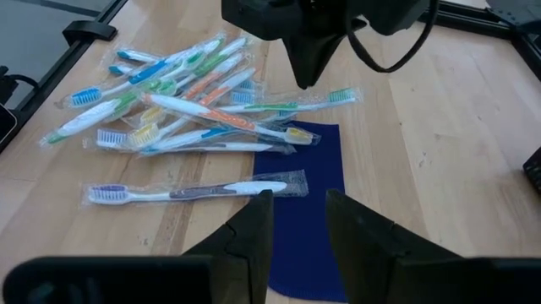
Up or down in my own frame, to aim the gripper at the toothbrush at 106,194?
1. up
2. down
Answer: 2
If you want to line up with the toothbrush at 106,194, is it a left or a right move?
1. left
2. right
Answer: 1
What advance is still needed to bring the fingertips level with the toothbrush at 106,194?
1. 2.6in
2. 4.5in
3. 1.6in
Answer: 2
